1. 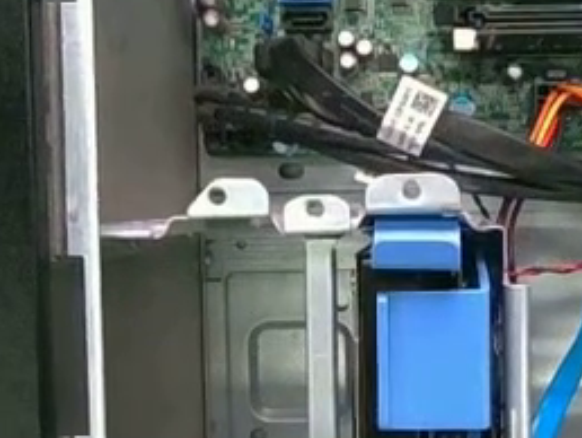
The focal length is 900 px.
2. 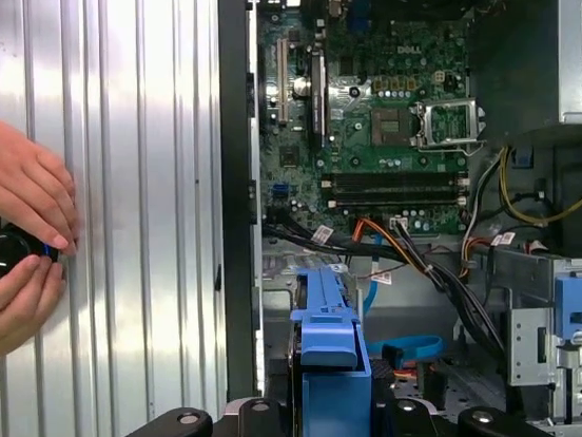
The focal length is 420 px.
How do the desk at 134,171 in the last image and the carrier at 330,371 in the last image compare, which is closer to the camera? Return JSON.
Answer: {"value": "carrier"}
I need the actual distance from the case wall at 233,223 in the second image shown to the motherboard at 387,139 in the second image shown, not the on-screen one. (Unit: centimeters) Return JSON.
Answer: {"value_cm": 23.2}
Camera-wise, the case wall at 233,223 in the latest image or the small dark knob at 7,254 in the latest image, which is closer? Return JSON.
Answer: {"value": "case wall"}
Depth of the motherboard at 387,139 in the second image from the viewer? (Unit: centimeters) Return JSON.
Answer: {"value_cm": 45.1}
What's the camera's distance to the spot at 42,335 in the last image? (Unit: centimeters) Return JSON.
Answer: {"value_cm": 46.6}
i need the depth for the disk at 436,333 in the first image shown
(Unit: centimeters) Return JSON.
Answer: {"value_cm": 16.3}
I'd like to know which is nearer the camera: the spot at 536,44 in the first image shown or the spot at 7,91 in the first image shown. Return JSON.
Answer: {"value": "spot at 7,91 in the first image shown"}
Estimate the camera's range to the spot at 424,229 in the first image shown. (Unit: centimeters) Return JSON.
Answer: {"value_cm": 16.3}
